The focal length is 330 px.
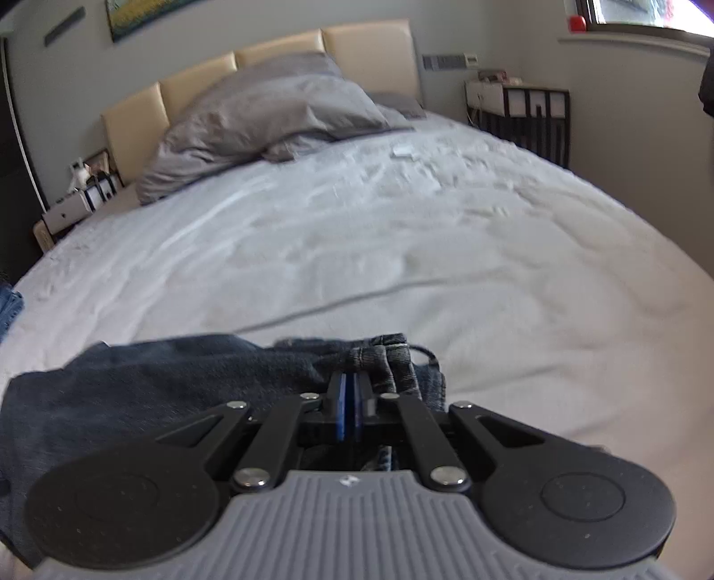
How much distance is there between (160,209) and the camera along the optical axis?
0.842m

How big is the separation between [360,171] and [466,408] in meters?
0.647

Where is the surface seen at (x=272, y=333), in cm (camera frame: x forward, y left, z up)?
(30.2, 7.3, -3.0)

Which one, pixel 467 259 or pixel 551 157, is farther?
pixel 551 157

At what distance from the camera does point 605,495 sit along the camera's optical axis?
41 mm

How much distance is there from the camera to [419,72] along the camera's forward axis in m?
1.500

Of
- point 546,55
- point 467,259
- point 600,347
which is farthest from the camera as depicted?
point 546,55

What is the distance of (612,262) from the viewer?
0.300 metres

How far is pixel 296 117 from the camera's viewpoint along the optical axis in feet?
3.024

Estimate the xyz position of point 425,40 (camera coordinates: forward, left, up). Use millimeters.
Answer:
(1390, -399, 1425)

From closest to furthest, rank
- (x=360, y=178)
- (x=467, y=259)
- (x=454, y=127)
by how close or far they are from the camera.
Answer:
1. (x=467, y=259)
2. (x=360, y=178)
3. (x=454, y=127)

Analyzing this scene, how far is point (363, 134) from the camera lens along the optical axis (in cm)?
98.0

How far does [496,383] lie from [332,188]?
1.609 feet

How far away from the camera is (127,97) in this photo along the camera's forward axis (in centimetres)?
136.9

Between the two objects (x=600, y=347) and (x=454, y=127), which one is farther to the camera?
(x=454, y=127)

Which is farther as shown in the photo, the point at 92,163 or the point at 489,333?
the point at 92,163

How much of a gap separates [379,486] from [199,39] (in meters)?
2.071

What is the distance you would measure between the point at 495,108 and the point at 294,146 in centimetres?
104.5

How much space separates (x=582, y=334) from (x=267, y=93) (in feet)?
3.725

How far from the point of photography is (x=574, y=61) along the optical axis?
0.991 meters

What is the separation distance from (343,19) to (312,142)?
3.436 feet

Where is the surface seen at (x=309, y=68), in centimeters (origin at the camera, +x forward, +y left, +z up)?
(113.9, 18.0, 96.3)

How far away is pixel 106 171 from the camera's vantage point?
5.030 ft
